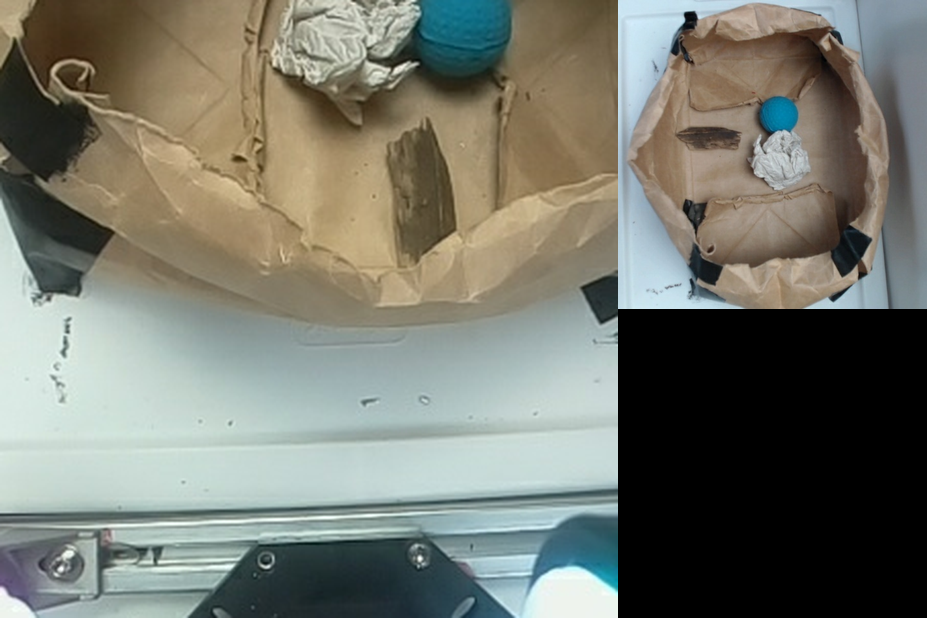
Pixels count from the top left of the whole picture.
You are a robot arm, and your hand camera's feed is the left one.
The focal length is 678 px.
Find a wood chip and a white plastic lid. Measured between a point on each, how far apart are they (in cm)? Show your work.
Wood chip: at (420, 187), depth ≈ 26.7 cm
White plastic lid: at (351, 395), depth ≈ 28.0 cm
Offset in the image plane ≈ 8.8 cm
Depth offset = 28.0 - 26.7 = 1.3 cm
Distance = sqrt(offset in the image plane^2 + depth offset^2) = sqrt(8.8^2 + 1.3^2) = 8.9 cm
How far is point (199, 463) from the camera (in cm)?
27.9
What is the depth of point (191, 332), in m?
0.283
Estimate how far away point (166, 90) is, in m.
0.287
